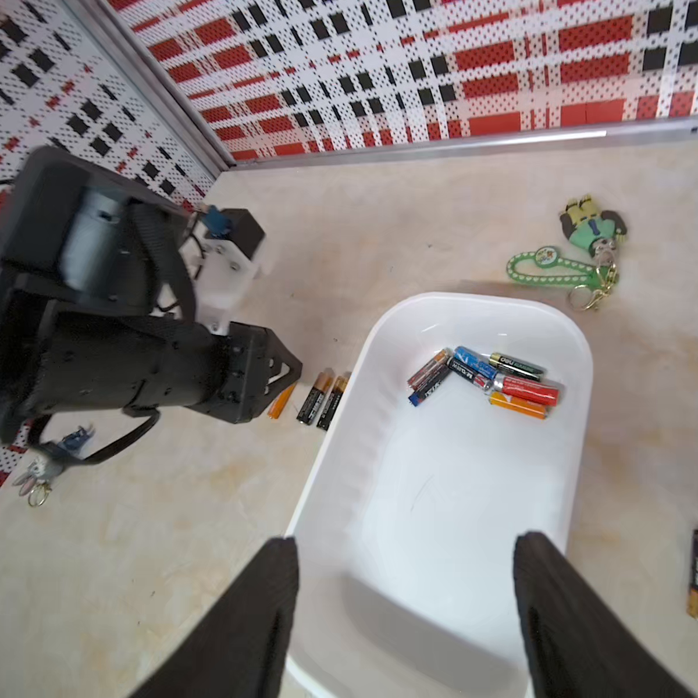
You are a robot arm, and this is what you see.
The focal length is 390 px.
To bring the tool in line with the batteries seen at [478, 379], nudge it right.
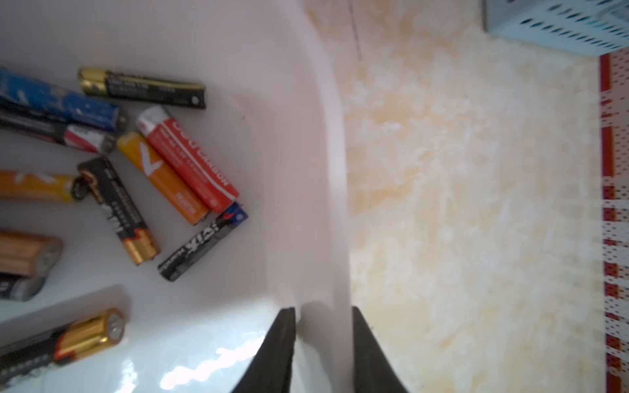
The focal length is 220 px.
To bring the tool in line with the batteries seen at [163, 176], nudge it left.
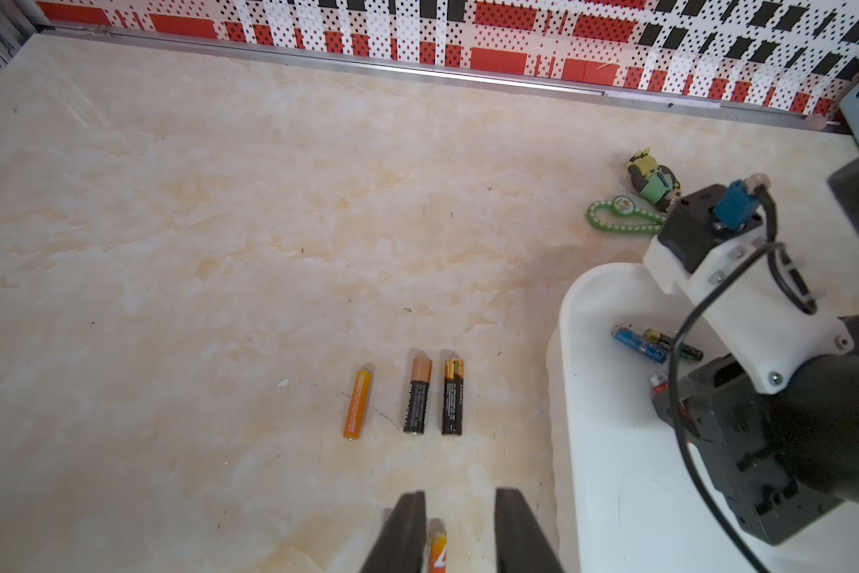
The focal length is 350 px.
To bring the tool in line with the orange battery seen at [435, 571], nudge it left.
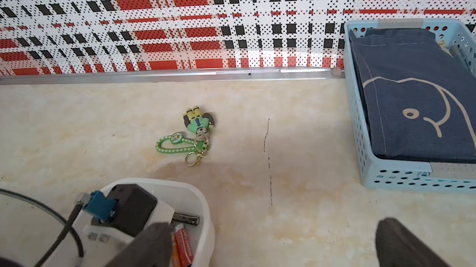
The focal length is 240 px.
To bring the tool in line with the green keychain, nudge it left.
